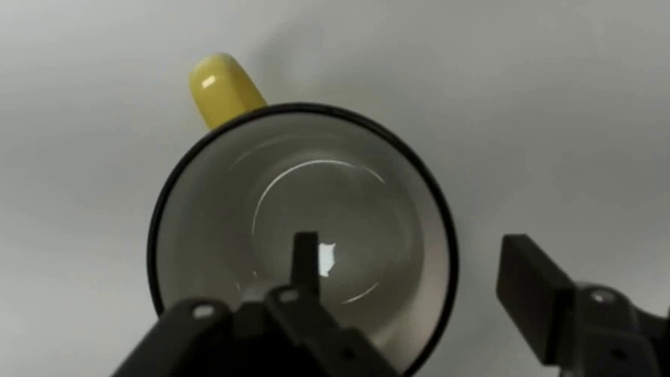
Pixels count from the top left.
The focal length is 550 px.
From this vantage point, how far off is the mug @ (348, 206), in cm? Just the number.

23.0

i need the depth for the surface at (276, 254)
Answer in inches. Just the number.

9.2

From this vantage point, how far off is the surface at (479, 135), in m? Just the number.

0.240

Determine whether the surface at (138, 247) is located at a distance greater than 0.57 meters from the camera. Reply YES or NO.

NO

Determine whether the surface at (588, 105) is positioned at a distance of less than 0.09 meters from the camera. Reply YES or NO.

NO

